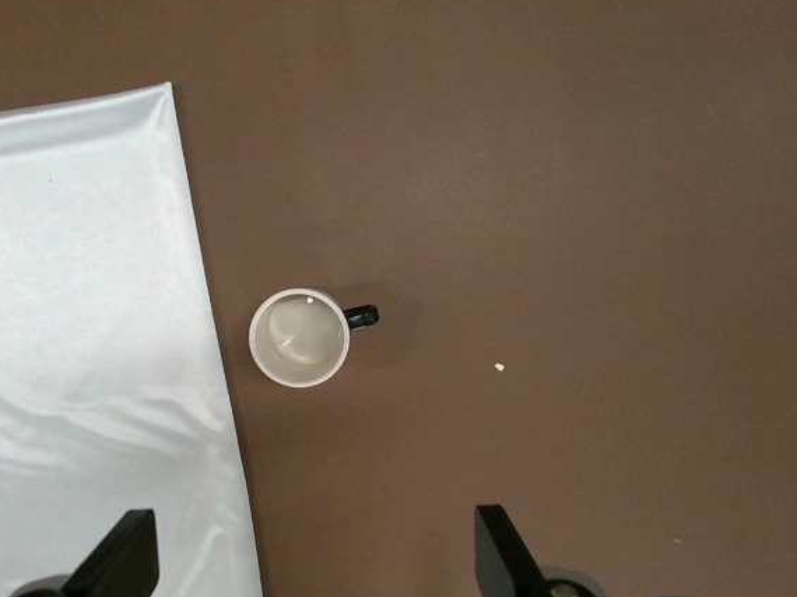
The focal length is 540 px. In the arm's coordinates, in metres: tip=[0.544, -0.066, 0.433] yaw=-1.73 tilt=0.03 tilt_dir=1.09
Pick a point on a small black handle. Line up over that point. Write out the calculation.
Small black handle: at (360, 316)
Going straight down, the gripper lands at: (349, 341)
Offset right in the picture ≈ 0.010 m
Offset up in the picture ≈ 0.021 m
Picture right, in the arm's axes = (cos(yaw), sin(yaw)) = (cos(-1.73), sin(-1.73)) = (-0.159, -0.987)
Picture up, in the arm's axes = (-sin(yaw), cos(yaw)) = (0.987, -0.159)
Move = offset right * picture right + offset up * picture up = 0.010 * (-0.159, -0.987) + 0.021 * (0.987, -0.159) = (0.019, -0.013) m
Target = tip + move = (0.544, -0.066) + (0.019, -0.013) = (0.563, -0.079) m
Length of the move = sqrt(0.019^2 + (-0.013)^2) = 0.023 m
Lined up before moving (within 0.02 m)? 0.023 >= 0.02, so no
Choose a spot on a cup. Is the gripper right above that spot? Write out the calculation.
Cup: at (301, 329)
Going straight down, the gripper lands at: (349, 341)
Offset right in the picture ≈ -0.055 m
Offset up in the picture ≈ 0.002 m
Picture right, in the arm's axes = (cos(yaw), sin(yaw)) = (cos(-1.73), sin(-1.73)) = (-0.159, -0.987)
Picture up, in the arm's axes = (-sin(yaw), cos(yaw)) = (0.987, -0.159)
Move = offset right * picture right + offset up * picture up = -0.055 * (-0.159, -0.987) + 0.002 * (0.987, -0.159) = (0.011, 0.054) m
Target = tip + move = (0.544, -0.066) + (0.011, 0.054) = (0.555, -0.012) m
Length of the move = sqrt(0.011^2 + 0.054^2) = 0.055 m
Lined up (within 0.02 m)? 0.055 >= 0.02, so no
